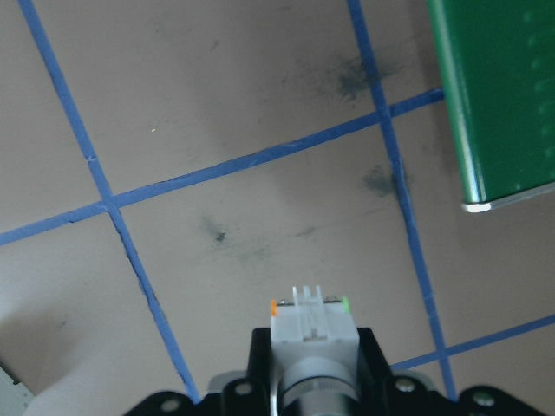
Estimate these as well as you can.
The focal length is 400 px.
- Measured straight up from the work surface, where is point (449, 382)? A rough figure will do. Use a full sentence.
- Measured up from the work surface, point (449, 382) is at 0 millimetres.
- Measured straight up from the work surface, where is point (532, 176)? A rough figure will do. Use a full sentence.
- Measured up from the work surface, point (532, 176) is at 71 millimetres.
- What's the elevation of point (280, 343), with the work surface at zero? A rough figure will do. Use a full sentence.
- Measured up from the work surface, point (280, 343) is at 220 millimetres.
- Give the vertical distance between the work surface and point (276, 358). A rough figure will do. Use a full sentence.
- Relative to the work surface, the height of point (276, 358) is 221 millimetres.
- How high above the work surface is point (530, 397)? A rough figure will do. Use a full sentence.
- Point (530, 397) is 0 millimetres above the work surface.
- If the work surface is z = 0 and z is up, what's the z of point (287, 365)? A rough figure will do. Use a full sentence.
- Measured up from the work surface, point (287, 365) is at 221 millimetres.
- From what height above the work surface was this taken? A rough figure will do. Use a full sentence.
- The camera is 342 millimetres above the work surface.
